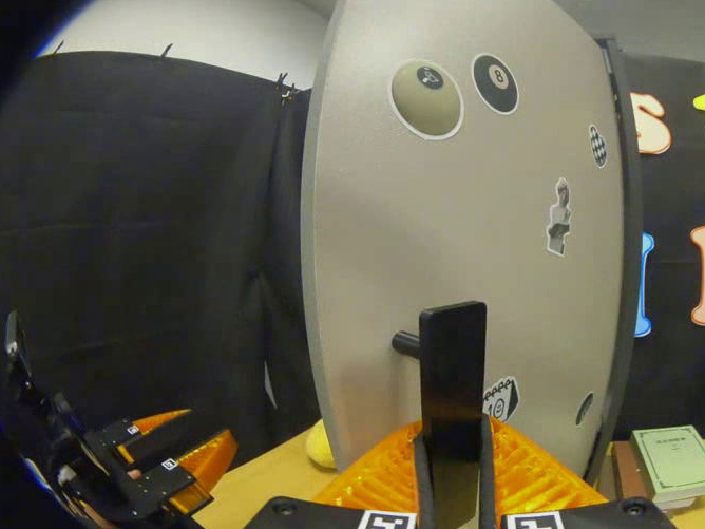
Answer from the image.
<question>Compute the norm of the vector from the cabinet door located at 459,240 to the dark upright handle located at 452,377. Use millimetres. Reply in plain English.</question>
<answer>The distance separating the cabinet door located at 459,240 and the dark upright handle located at 452,377 is roughly 80 mm.</answer>
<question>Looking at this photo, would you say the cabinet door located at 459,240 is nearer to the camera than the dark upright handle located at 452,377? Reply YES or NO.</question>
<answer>NO</answer>
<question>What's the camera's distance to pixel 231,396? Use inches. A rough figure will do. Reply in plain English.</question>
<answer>Along the camera's viewing axis, pixel 231,396 is 36 in out.</answer>
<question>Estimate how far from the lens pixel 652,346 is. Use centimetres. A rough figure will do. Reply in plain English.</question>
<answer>Measured from the camera, pixel 652,346 is 56 cm away.</answer>
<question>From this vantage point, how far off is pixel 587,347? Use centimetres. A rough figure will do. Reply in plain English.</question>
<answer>In this image, the depth of pixel 587,347 is roughly 24 cm.</answer>
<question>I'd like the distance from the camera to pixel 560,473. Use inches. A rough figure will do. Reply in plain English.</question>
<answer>From the lens, pixel 560,473 is about 3 in away.</answer>
